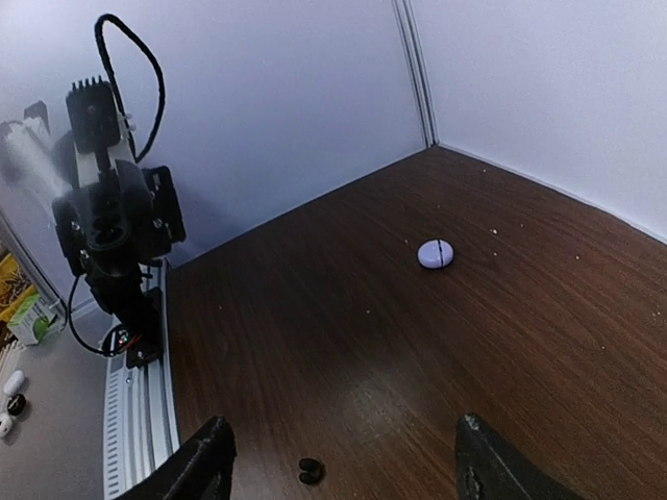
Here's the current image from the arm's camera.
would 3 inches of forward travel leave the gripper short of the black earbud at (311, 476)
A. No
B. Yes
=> B
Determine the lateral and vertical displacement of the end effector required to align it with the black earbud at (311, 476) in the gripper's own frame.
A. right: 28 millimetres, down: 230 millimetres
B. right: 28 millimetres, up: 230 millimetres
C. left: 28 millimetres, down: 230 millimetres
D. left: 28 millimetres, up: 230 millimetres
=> C
